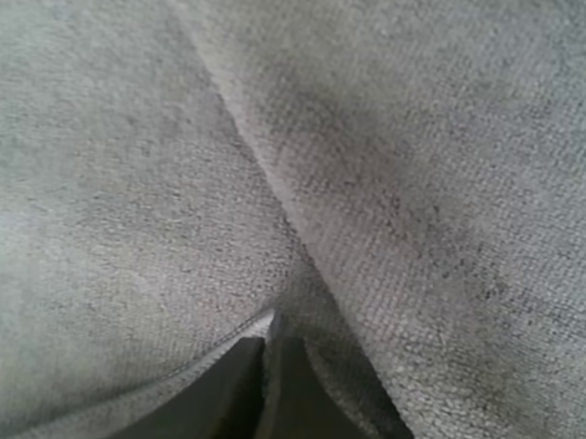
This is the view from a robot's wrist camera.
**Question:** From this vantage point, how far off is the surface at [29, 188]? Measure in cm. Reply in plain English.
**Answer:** Maybe 18 cm.

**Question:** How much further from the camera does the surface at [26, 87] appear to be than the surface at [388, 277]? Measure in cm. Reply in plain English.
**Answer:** It's 3 cm farther away.

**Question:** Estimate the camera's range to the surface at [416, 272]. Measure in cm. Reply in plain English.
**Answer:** It's 14 cm away.

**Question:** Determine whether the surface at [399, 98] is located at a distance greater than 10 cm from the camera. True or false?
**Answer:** true

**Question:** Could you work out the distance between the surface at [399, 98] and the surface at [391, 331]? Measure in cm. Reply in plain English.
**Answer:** Around 7 cm.

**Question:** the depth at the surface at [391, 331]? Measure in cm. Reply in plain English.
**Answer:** That's 14 cm.

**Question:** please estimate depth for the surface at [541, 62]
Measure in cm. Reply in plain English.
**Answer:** About 13 cm.

